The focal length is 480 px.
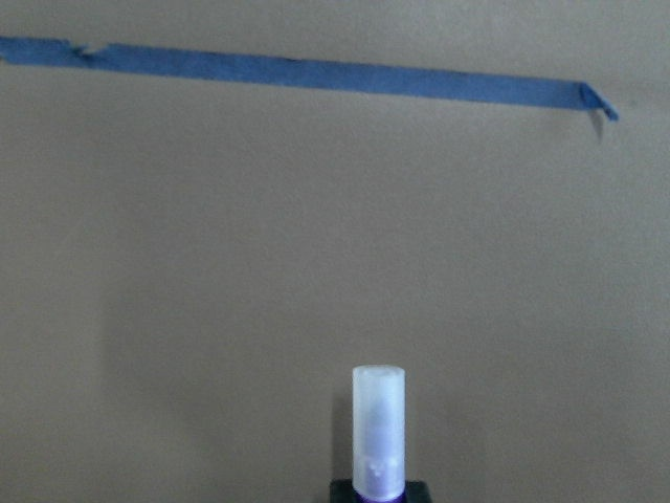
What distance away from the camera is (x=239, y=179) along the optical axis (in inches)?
7.27

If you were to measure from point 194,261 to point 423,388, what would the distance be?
9.8cm

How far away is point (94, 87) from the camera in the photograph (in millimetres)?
187

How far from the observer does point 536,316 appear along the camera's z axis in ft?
0.591

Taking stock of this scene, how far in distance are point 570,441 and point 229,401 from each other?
0.416ft

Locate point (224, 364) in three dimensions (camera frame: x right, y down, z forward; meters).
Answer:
(-0.042, 0.043, 0.182)

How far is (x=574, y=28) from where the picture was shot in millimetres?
184

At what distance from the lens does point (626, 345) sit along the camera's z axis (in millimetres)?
179

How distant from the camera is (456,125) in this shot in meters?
0.183

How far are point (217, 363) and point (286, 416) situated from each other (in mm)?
33

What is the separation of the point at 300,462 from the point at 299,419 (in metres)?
0.016

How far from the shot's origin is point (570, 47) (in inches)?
7.23

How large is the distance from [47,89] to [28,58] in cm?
1.4

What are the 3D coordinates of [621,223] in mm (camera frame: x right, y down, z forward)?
(107, -10, 181)

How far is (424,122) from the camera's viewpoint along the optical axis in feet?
0.603

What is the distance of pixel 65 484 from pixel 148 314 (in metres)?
0.071

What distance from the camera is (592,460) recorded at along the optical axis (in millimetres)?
178

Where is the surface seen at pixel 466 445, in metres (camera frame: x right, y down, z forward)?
(0.048, 0.072, 0.179)
